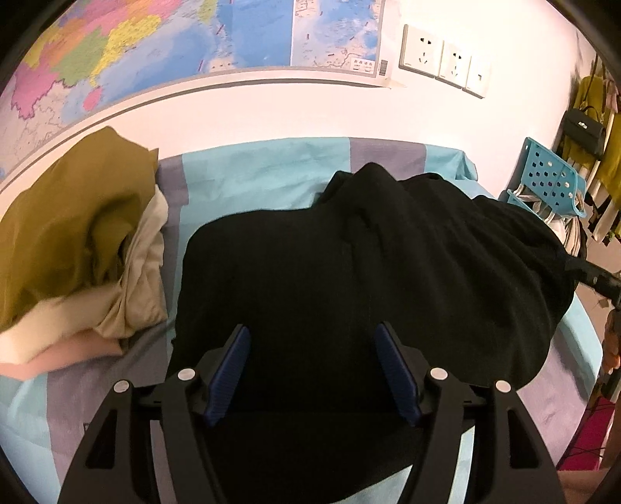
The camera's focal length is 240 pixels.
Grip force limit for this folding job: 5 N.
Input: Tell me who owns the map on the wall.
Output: I can't tell who owns the map from the photo.
Input: what's the real distance the point at 370,224 to the large black garment at pixel 369,264
Output: Just about 41 millimeters.
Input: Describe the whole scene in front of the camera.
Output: A black garment is spread out on a bed with a blue and purple-grey sheet, and a stack of folded fabric sits to its left. A colourful map and white power sockets are on the wall behind. At the right are a blue plastic basket, some hanging items and part of a person's hand by a dark device.
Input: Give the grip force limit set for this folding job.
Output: 5 N
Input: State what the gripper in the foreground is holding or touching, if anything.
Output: The gripper's jaws are open over the black garment and don't appear to be gripping anything, though I can't tell whether they touch it.
Input: Depth of the point at 201,308 from the viewer?
Output: It's roughly 133 millimeters from the lens.
